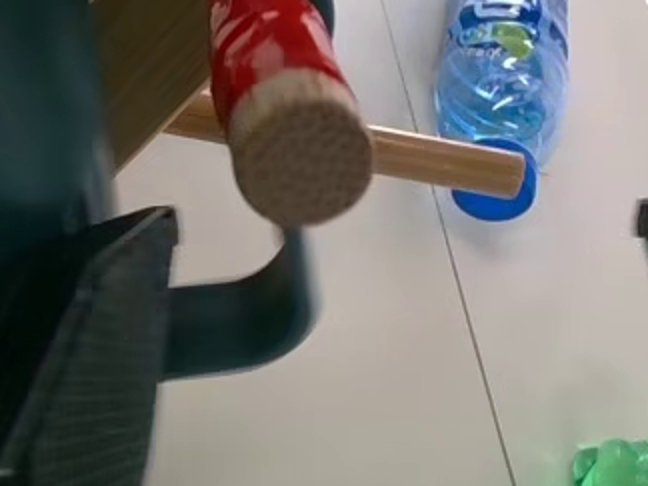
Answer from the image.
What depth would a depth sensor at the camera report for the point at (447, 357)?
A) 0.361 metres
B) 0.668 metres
A)
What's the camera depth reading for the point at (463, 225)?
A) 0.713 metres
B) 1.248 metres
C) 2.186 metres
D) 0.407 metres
D)
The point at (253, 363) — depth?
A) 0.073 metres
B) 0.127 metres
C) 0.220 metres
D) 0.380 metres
B)
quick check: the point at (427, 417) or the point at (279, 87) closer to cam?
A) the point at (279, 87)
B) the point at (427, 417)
A)
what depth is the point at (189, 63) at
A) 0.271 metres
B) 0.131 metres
B)
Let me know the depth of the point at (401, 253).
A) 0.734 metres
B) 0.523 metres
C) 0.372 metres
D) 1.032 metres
C)
